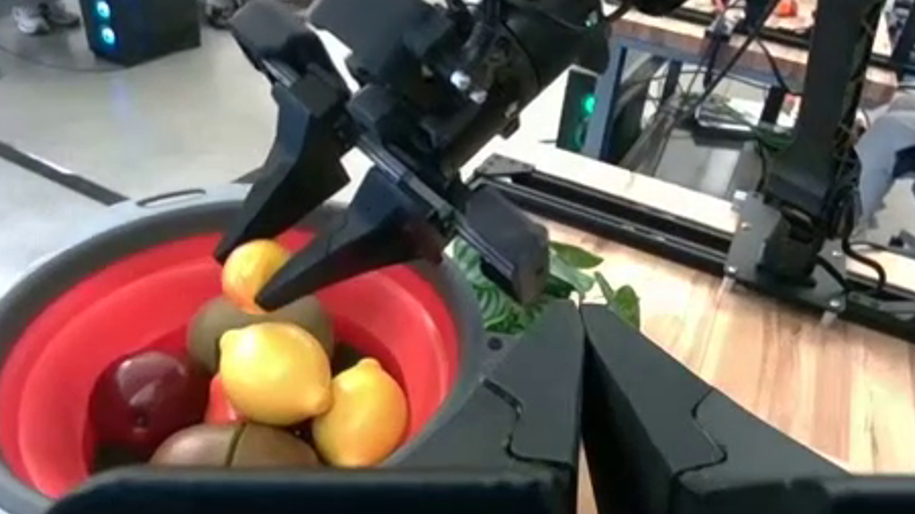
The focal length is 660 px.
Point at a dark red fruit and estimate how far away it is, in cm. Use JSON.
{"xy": [151, 388], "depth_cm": 28.1}
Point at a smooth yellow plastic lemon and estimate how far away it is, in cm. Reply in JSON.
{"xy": [274, 355], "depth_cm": 27.6}
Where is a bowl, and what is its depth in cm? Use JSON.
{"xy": [104, 302], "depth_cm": 30.4}
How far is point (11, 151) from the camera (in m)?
2.338
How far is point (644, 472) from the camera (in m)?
0.069
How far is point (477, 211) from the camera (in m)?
0.264
